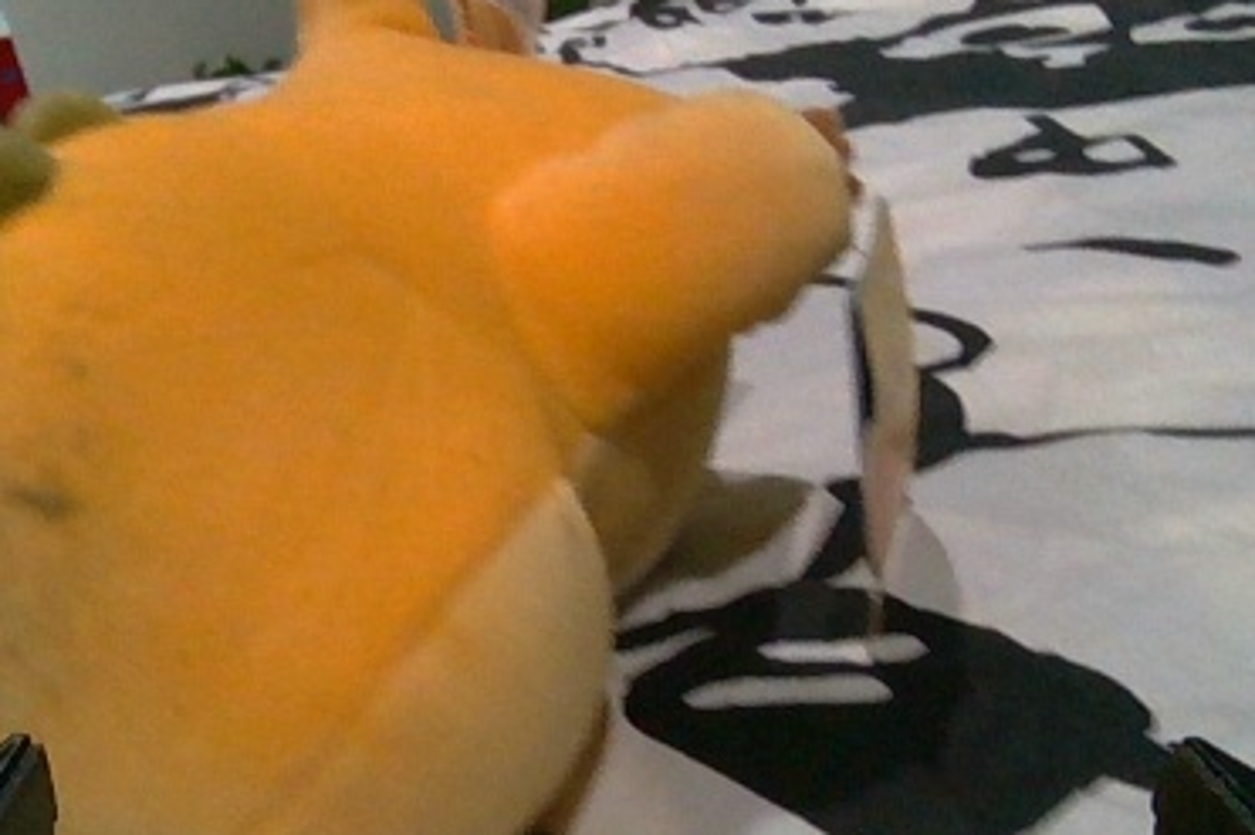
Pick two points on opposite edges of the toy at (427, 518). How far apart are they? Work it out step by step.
Actual size ≈ 11.4 cm
Edges: (152, 116), (590, 755)
Apparent size = √((590 - 152)² + (755 - 116)²) = 775 px
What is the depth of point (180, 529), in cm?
15.8
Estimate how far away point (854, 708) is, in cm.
22.5
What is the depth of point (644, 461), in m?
0.24
